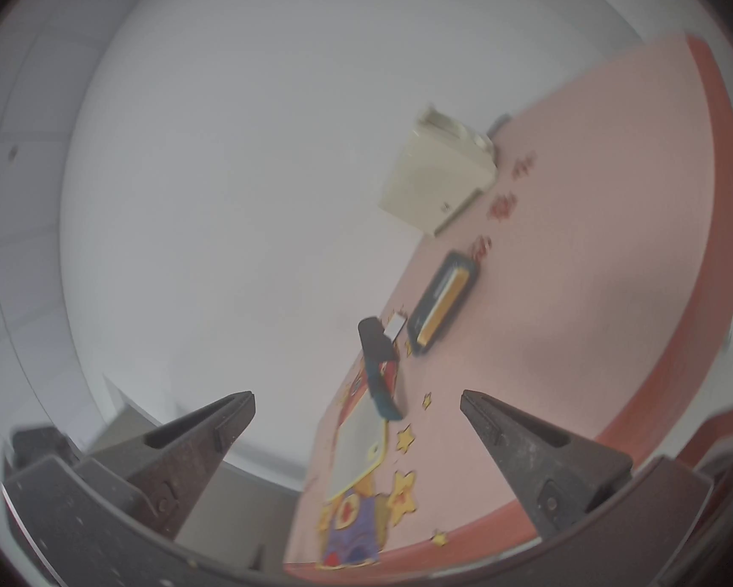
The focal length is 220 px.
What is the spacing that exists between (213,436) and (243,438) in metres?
1.372

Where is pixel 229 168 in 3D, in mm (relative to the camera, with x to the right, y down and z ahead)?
(-426, -388, 561)

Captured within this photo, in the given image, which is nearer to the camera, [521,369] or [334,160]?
[521,369]

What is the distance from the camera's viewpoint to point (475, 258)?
29.1 cm

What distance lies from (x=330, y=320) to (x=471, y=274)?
529 mm

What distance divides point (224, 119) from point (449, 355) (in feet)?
2.838

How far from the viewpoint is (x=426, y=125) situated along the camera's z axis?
0.299 metres

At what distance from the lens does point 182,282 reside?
70.0 centimetres

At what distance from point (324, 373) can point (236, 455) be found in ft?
3.454

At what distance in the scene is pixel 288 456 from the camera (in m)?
1.030

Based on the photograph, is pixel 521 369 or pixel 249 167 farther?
pixel 249 167

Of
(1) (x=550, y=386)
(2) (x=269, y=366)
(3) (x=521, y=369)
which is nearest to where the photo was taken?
(1) (x=550, y=386)

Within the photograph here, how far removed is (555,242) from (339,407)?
647 mm

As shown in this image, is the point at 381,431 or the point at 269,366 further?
the point at 269,366

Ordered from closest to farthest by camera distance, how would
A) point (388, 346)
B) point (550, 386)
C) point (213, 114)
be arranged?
point (550, 386) → point (388, 346) → point (213, 114)

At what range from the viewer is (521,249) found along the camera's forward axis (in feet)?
0.670

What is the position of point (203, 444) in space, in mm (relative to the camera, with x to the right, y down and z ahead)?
(-54, 51, 55)

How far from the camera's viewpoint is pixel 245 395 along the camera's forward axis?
0.089m

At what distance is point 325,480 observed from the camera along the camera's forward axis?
16.61 inches

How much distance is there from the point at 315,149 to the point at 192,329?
0.839 m

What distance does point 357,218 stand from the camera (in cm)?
60.2

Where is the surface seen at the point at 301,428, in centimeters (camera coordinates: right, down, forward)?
(-30.2, 63.5, 92.5)

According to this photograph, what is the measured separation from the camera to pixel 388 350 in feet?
1.338
